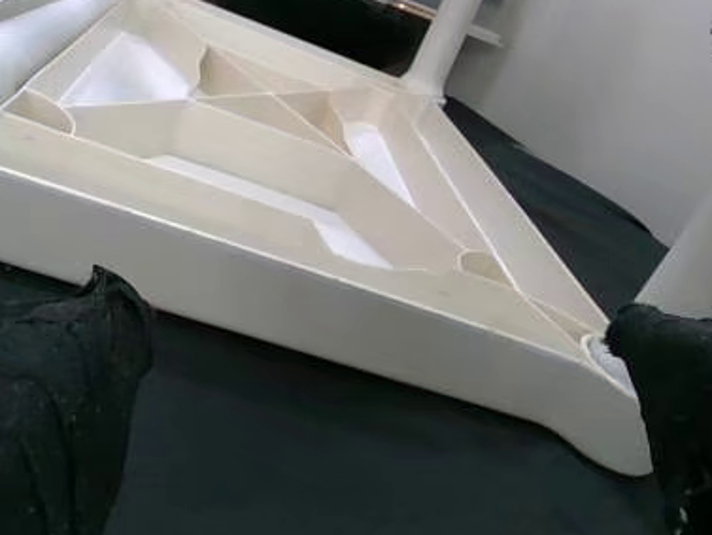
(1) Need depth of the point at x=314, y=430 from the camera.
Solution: Depth: 22.3cm.
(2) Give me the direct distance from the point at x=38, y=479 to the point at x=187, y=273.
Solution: They're about 15.6cm apart.
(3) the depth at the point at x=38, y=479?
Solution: Roughly 6.7cm.
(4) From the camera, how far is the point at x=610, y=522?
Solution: 24.6cm, roughly.
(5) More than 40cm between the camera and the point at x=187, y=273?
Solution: no
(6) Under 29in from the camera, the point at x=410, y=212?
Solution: yes
